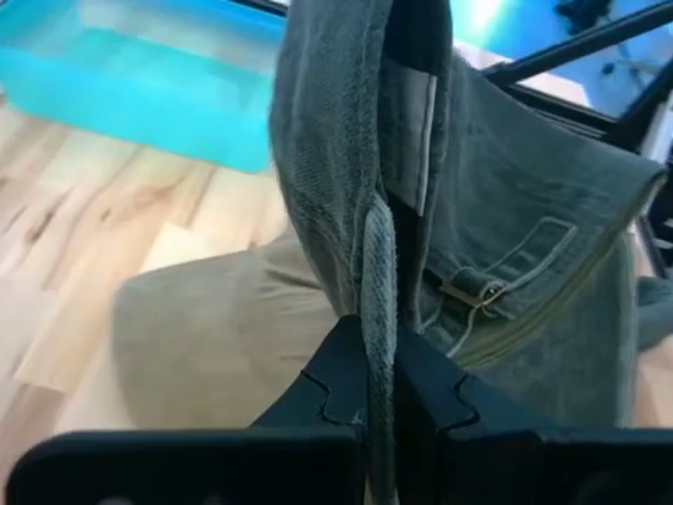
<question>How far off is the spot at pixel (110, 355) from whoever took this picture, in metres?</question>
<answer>Depth: 0.296 m.</answer>
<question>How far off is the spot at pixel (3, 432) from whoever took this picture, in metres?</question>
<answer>Depth: 0.255 m.</answer>
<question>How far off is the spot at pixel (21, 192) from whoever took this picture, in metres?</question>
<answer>Depth: 0.353 m.</answer>
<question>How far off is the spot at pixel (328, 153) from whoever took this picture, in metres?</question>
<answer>Depth: 0.099 m.</answer>
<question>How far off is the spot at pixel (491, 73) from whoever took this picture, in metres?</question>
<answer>Depth: 0.577 m.</answer>
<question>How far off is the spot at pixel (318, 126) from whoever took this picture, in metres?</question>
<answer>Depth: 0.101 m.</answer>
